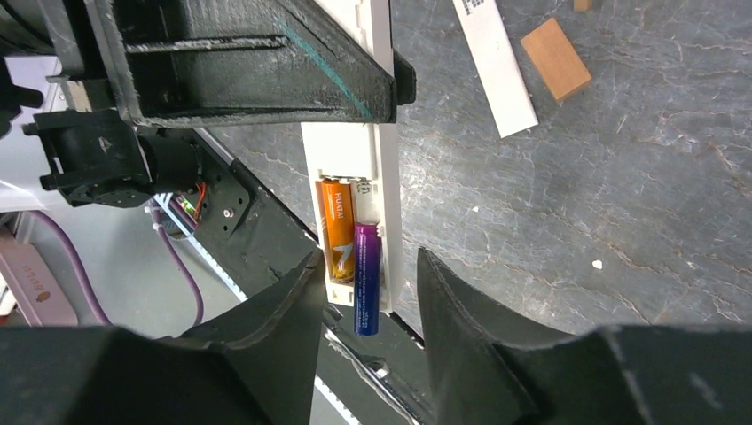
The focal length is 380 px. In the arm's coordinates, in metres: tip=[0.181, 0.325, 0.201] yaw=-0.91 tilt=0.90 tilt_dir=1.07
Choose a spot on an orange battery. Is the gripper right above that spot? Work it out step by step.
Orange battery: at (335, 190)
Where the gripper would land: (370, 257)
Offset right in the image ≈ -0.008 m
Offset up in the image ≈ 0.026 m
Image right, in the arm's axes = (cos(yaw), sin(yaw)) = (cos(-0.91), sin(-0.91)) = (0.614, -0.790)
Image up, in the arm's axes = (-sin(yaw), cos(yaw)) = (0.790, 0.614)
Move = offset right × image right + offset up × image up = -0.008 × (0.614, -0.790) + 0.026 × (0.790, 0.614) = (0.016, 0.022) m
Goal = tip + move = (0.181, 0.325) + (0.016, 0.022) = (0.197, 0.347) m
Distance to move = √(0.016² + 0.022²) = 0.027 m
Lined up (within 0.02 m)? 0.027 ≥ 0.02, so no
